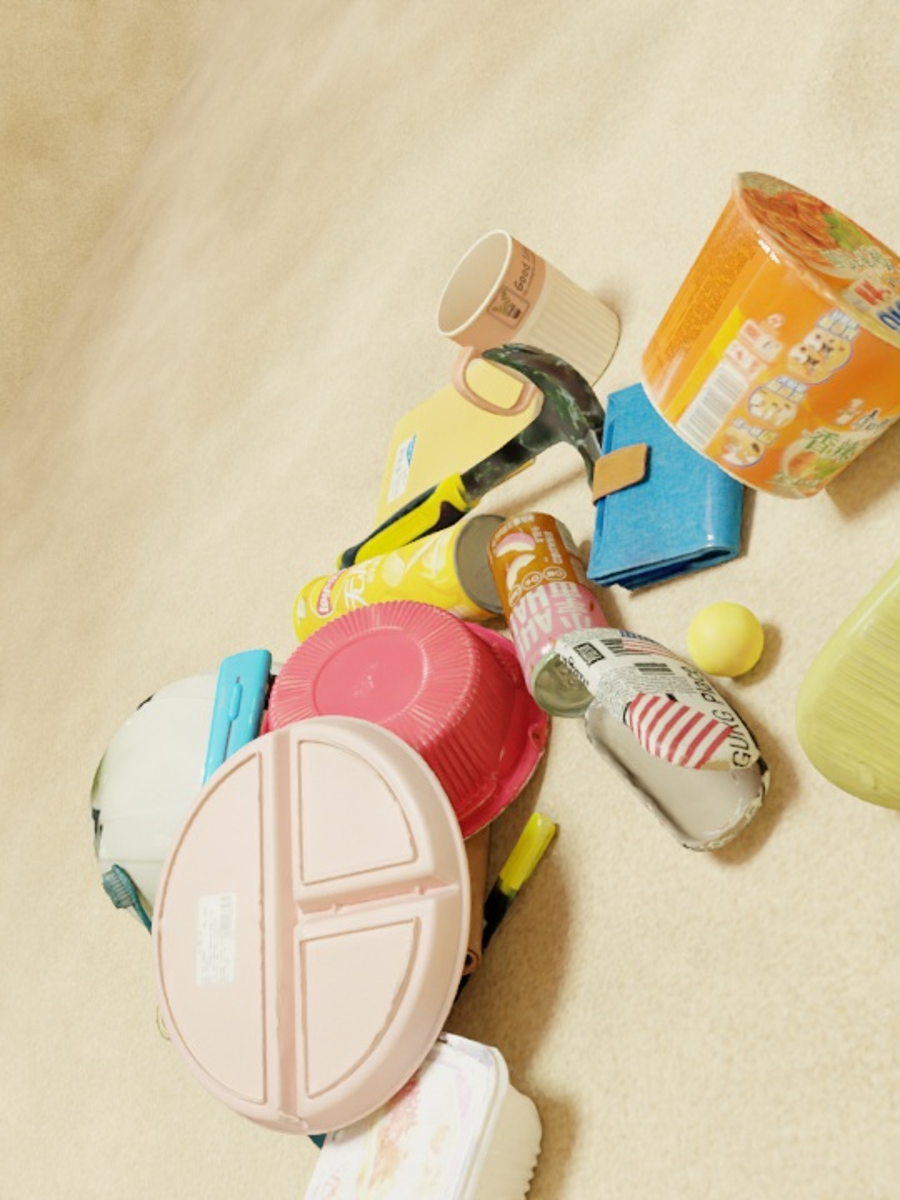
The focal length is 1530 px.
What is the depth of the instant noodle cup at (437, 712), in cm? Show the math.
Edges: (304, 639), (538, 766)
Physical size across the line of sight ≈ 16.4 cm
Size in the image = √((538 − 304)² + (766 − 639)²) = 266 px
Distance = focal length × physical size / size in the image = 1530 × 16.4 / 266 = 94.3 cm
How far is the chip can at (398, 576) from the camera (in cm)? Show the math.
Edges: (292, 603), (495, 584)
Physical size across the line of sight ≈ 14.5 cm
Size in the image = √((495 − 292)² + (603 − 584)²) = 204 px
Distance = focal length × physical size / size in the image = 1530 × 14.5 / 204 = 108.8 cm
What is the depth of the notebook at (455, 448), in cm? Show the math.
Edges: (374, 522), (538, 395)
Physical size across the line of sight ≈ 16.4 cm
Size in the image = √((538 − 374)² + (522 − 395)²) = 207 px
Distance = focal length × physical size / size in the image = 1530 × 16.4 / 207 = 121.2 cm
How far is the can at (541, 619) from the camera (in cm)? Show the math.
Edges: (514, 516), (583, 712)
Physical size across the line of sight ≈ 12.8 cm
Size in the image = √((583 − 514)² + (712 − 516)²) = 208 px
Distance = focal length × physical size / size in the image = 1530 × 12.8 / 208 = 94.2 cm
